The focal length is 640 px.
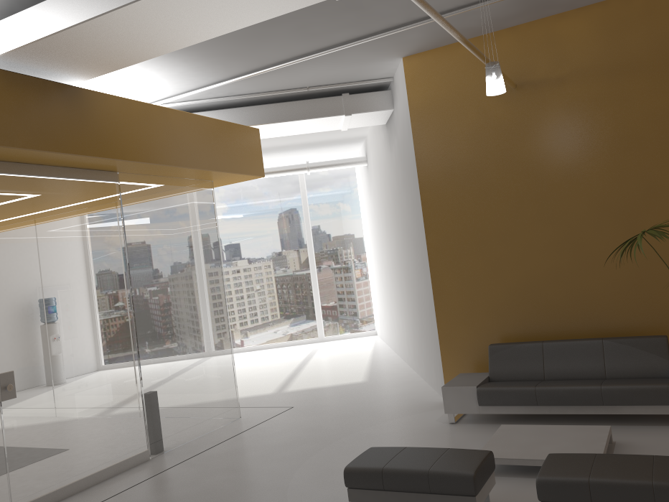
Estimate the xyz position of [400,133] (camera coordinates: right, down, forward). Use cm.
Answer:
(95, -169, 920)

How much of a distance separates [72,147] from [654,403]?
20.0 feet

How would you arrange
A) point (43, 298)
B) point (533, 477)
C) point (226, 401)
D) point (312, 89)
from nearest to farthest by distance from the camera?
point (533, 477) < point (43, 298) < point (226, 401) < point (312, 89)

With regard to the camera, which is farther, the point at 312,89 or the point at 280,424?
the point at 312,89

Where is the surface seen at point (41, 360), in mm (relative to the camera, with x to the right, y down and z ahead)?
(-2824, 1053, 6101)

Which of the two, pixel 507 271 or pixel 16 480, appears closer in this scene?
pixel 16 480

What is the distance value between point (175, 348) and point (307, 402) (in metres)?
2.35

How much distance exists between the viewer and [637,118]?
710cm

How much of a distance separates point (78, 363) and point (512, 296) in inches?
197

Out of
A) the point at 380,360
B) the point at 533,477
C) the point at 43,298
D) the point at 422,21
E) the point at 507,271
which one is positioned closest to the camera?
the point at 533,477

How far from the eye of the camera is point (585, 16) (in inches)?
287

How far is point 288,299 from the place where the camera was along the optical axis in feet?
53.2

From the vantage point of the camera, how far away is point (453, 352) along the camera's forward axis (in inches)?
322

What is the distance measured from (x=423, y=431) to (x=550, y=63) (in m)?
4.48

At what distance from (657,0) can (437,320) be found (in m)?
4.42

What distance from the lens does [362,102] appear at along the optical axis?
9455 millimetres

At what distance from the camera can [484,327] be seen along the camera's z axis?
26.1 ft

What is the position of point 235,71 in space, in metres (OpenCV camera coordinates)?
(-1.25, -2.27, 8.01)

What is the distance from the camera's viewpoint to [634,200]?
714 centimetres

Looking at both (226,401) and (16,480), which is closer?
(16,480)

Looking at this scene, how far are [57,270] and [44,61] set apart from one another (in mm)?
2044

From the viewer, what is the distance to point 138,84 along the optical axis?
802 cm

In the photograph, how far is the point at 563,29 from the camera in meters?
7.41
